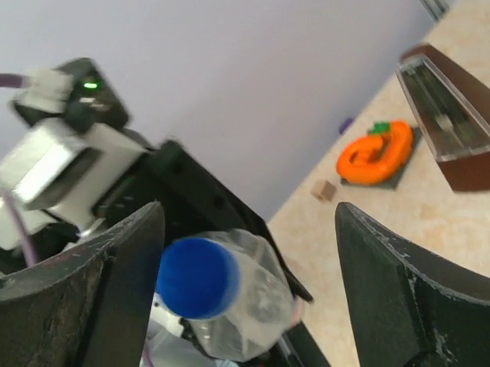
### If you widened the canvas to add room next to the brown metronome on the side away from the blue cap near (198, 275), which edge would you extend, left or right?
Right.

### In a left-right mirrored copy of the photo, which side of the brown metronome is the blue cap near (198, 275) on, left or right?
Right.

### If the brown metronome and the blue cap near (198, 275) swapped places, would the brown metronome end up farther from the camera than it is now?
No.

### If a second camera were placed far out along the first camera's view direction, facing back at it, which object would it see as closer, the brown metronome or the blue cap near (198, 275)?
The brown metronome.

